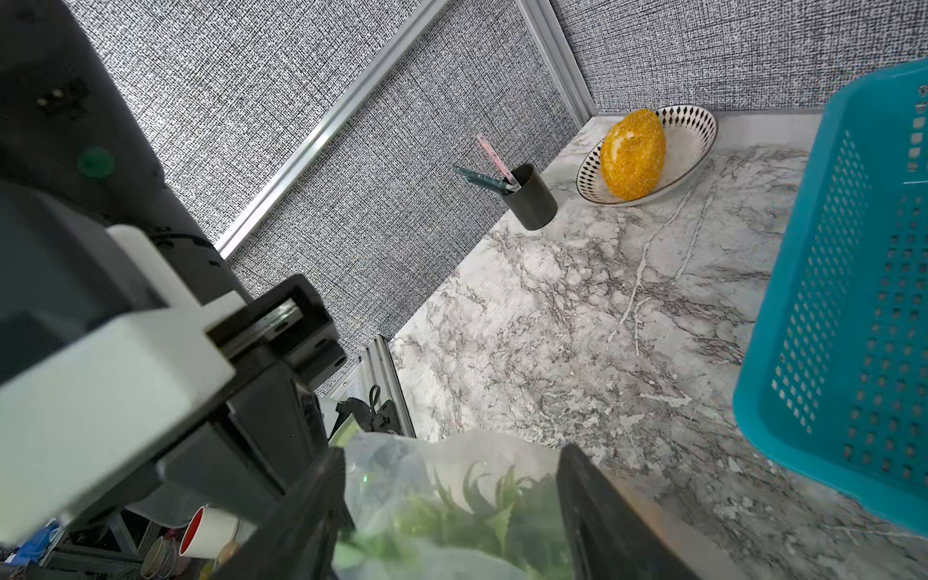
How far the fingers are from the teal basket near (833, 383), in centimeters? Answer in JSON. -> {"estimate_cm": 36.6}
